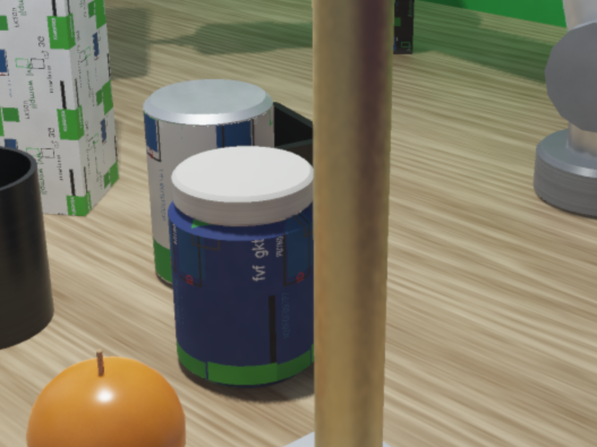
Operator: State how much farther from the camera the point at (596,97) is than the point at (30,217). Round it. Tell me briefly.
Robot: Roughly 13 cm farther from the camera.
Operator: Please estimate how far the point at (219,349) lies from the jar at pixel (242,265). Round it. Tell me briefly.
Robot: approx 5 cm
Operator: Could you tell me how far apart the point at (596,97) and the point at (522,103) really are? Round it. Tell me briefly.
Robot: Approximately 25 cm.
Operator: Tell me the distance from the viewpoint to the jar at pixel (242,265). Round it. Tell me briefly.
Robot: Depth: 49 cm.
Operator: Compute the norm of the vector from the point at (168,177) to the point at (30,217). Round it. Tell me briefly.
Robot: Roughly 8 cm in a straight line.
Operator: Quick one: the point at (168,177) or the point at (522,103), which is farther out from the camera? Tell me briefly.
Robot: That's the point at (522,103).
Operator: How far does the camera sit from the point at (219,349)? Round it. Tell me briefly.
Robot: That's 51 cm.
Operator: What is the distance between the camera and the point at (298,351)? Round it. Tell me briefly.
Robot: Approximately 52 cm.
